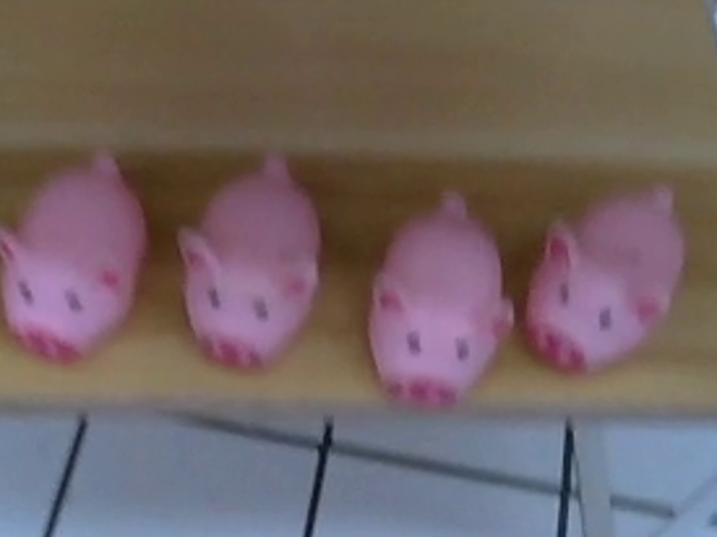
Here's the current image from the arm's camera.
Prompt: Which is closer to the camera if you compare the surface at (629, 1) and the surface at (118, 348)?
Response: the surface at (118, 348)

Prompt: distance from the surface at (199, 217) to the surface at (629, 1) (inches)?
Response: 6.2 inches

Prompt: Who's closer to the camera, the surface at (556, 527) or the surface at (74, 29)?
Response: the surface at (74, 29)

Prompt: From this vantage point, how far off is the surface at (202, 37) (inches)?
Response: 12.5 inches

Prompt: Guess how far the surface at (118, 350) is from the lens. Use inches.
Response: 10.0 inches

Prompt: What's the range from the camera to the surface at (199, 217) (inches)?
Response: 11.0 inches

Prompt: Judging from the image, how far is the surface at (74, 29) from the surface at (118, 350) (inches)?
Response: 4.4 inches

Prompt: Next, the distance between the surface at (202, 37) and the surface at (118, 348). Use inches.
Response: 4.3 inches

